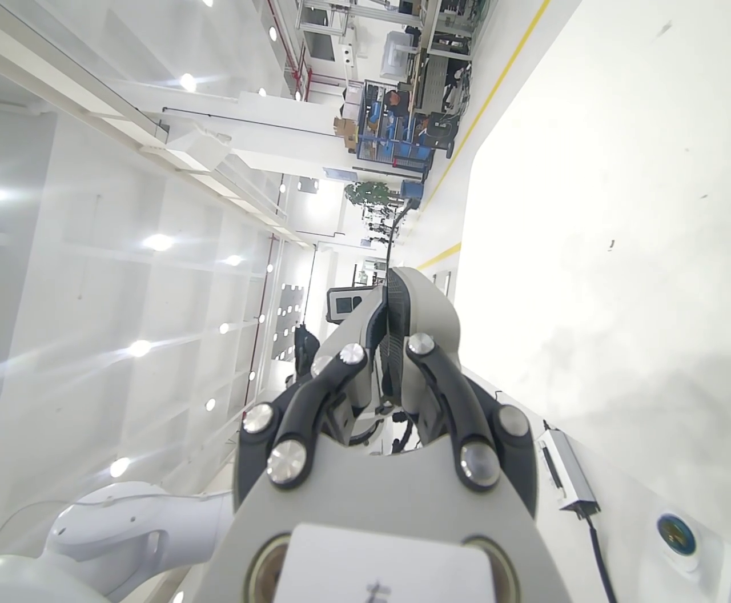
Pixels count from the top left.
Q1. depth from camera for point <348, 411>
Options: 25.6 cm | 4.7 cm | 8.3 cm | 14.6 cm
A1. 8.3 cm

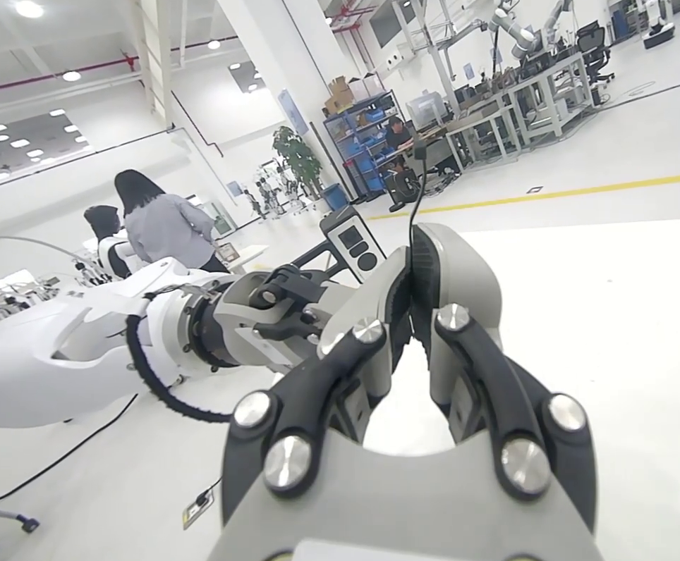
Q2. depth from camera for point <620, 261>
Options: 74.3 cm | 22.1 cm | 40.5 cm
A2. 40.5 cm

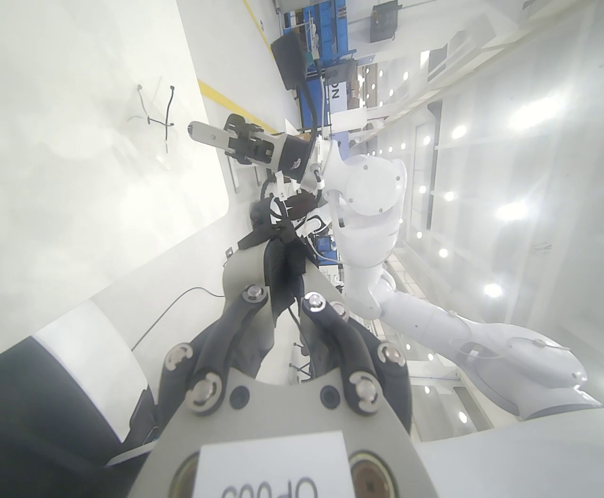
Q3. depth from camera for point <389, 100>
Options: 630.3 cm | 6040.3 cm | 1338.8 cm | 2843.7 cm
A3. 630.3 cm

